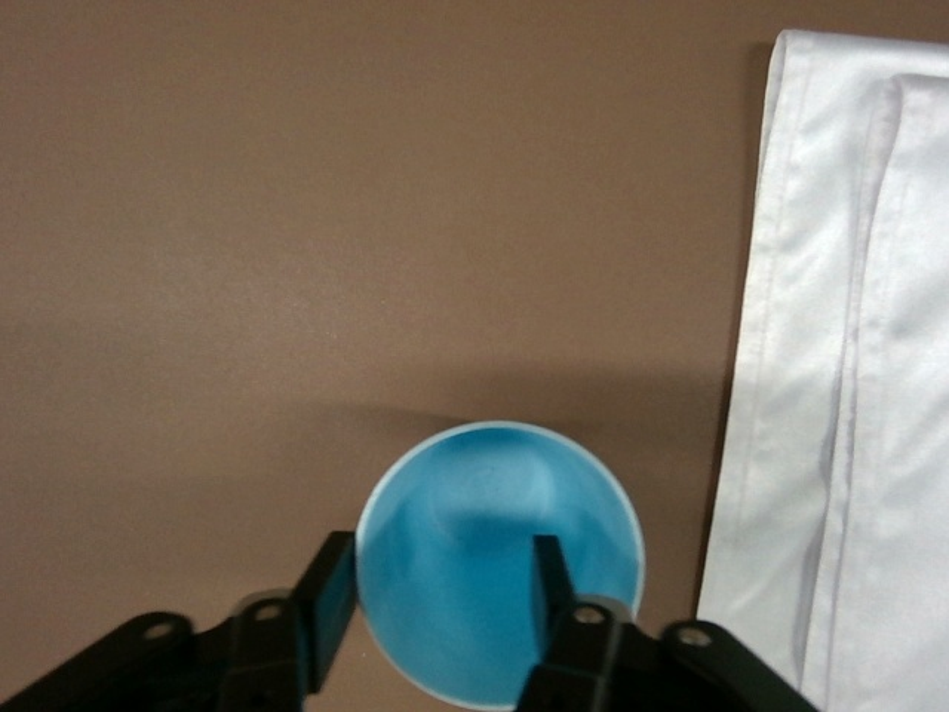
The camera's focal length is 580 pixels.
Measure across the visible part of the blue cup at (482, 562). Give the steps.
True size ≈ 8.1 cm
Edges: (379, 643), (604, 467)
Size in pixels = sqrt((604 - 379)^2 + (643 - 467)^2) = 286 px
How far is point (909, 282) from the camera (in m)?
0.231
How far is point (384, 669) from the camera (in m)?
0.233
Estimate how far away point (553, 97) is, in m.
0.232
